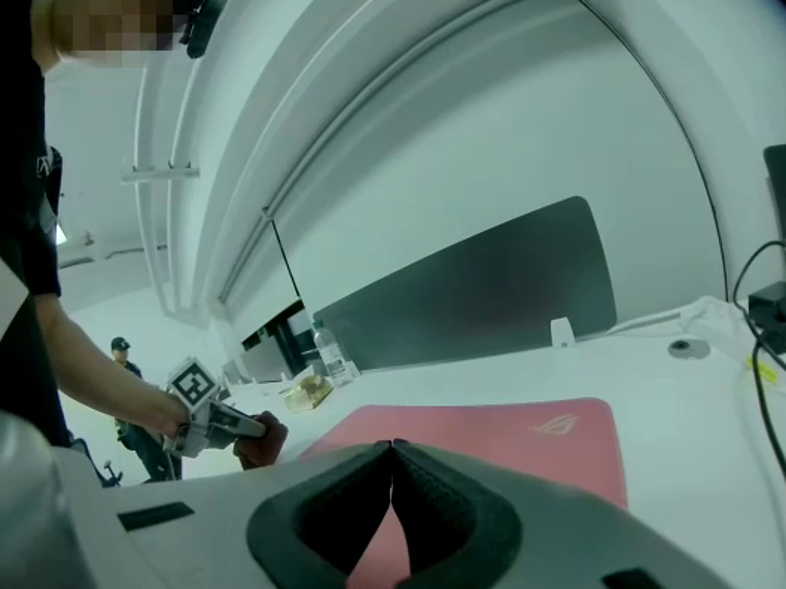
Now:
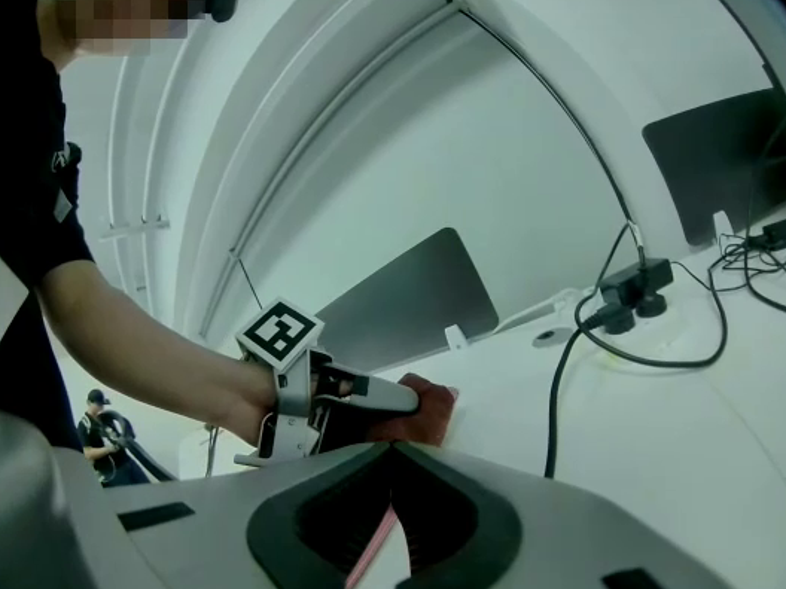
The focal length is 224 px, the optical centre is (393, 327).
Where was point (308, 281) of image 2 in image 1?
[352, 249]
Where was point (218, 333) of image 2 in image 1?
[240, 298]
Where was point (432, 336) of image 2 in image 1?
[534, 327]
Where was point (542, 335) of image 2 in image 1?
[675, 344]
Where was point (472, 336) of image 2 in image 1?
[582, 335]
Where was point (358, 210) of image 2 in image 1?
[427, 171]
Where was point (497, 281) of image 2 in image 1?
hidden
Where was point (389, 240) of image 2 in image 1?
[462, 209]
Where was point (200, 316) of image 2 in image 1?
[222, 278]
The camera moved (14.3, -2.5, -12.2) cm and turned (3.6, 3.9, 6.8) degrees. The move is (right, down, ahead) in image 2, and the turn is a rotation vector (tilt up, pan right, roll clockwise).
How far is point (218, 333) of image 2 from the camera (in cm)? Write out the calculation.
Same point in image 1: (240, 298)
Lens distortion: too large to triangulate
Depth ≈ 202.6 cm
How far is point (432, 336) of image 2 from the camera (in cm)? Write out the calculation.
Same point in image 1: (534, 327)
Lens distortion: too large to triangulate
Depth ≈ 53.3 cm
